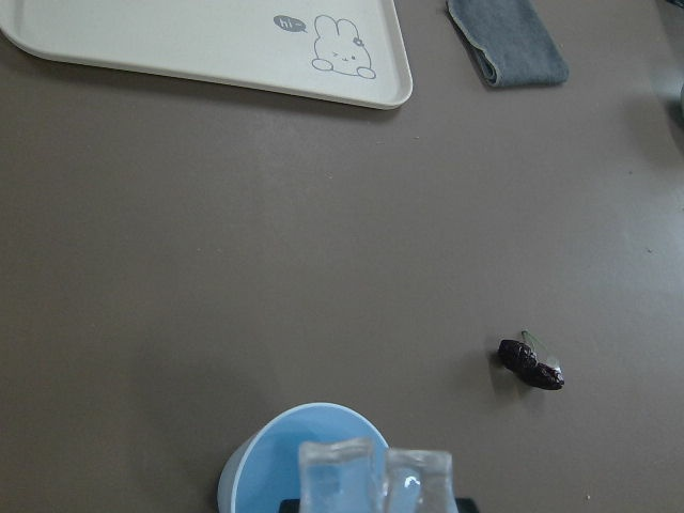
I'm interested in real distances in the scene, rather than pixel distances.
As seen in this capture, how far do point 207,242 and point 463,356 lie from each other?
0.652 ft

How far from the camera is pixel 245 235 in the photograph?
1.079ft

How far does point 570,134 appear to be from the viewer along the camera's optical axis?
523mm

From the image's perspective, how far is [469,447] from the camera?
1.116 ft

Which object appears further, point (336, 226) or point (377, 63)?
point (377, 63)

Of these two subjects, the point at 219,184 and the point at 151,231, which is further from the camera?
the point at 219,184

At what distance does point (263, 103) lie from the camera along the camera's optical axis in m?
0.375

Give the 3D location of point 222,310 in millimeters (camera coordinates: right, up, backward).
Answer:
(-73, -31, -305)

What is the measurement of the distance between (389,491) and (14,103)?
1.009 feet

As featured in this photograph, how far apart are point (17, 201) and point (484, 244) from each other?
0.332 m

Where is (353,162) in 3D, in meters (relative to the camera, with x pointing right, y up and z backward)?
(0.008, 0.076, -0.389)

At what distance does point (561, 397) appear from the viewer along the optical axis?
38.9 centimetres

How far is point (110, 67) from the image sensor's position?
330 mm

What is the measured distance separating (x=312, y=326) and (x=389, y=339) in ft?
0.187

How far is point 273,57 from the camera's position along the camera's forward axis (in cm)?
39.3

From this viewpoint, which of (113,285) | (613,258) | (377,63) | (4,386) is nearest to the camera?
(4,386)

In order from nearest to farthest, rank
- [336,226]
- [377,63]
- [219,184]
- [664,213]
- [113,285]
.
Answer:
[113,285]
[219,184]
[336,226]
[377,63]
[664,213]

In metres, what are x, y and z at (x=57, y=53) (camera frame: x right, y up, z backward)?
(-0.179, 0.129, -0.311)

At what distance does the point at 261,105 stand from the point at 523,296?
0.259 m

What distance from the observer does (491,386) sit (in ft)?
1.201

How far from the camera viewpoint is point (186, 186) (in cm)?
32.4

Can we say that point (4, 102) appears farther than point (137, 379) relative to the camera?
Yes

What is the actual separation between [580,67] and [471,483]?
48.8 cm
